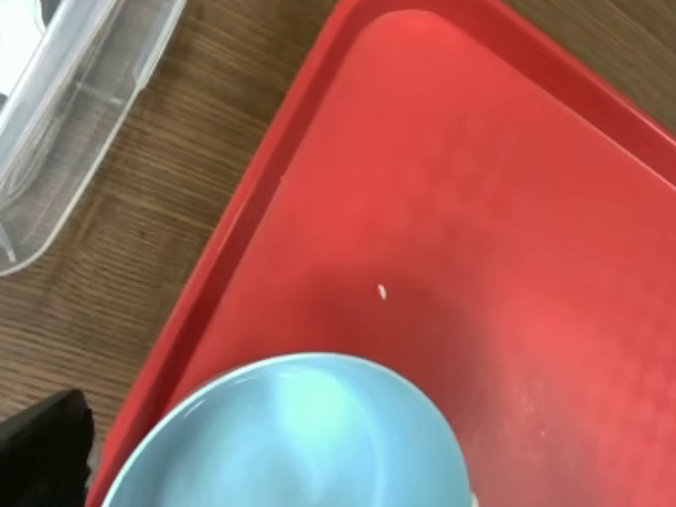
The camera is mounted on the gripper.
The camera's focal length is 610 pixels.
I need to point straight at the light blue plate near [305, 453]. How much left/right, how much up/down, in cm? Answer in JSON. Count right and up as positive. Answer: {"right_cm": -3.4, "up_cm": -11.4}
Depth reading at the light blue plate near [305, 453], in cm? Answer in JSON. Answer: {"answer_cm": 23.2}
